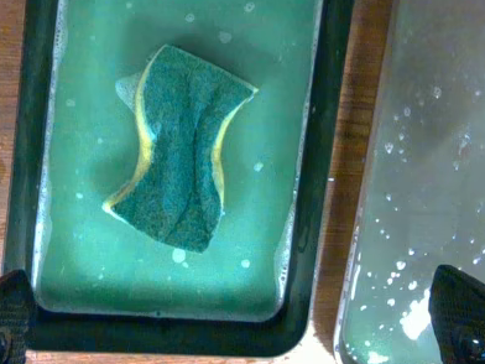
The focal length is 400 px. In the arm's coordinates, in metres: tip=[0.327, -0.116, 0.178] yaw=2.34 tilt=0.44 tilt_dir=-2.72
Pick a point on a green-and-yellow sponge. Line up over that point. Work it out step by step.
Green-and-yellow sponge: pixel (178, 147)
Going straight down, the gripper lands at: (194, 188)
Offset right in the image ≈ -0.010 m
Offset up in the image ≈ 0.026 m
Image right, in the arm's axes = (cos(yaw), sin(yaw)) = (cos(2.34), sin(2.34)) = (-0.696, 0.718)
Image up, in the arm's axes = (-sin(yaw), cos(yaw)) = (-0.718, -0.696)
Move = offset right × image right + offset up × image up = -0.010 × (-0.696, 0.718) + 0.026 × (-0.718, -0.696) = (-0.012, -0.025) m
Target = tip + move = (0.327, -0.116) + (-0.012, -0.025) = (0.315, -0.141) m
Distance to move = √((-0.012)² + (-0.025)²) = 0.028 m
Lined up already (within 0.02 m)? 0.028 ≥ 0.02, so no
